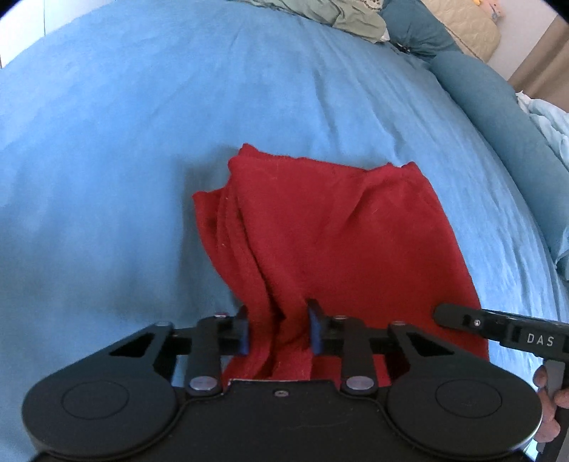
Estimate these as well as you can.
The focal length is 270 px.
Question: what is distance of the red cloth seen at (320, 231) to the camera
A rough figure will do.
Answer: Estimated at 182 mm.

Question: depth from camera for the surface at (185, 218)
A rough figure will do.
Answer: Somewhere near 170 mm.

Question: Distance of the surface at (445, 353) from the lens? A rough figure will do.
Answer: The camera is 72 mm from the surface at (445, 353).

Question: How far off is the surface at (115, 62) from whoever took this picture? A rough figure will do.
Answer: That's 228 mm.

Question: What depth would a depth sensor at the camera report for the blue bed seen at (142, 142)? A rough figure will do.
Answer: 186 mm or so.

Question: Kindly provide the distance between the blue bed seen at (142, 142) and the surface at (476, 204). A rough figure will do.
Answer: About 455 mm, straight-line.

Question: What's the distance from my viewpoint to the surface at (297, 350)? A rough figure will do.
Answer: It's roughly 137 mm from the lens.

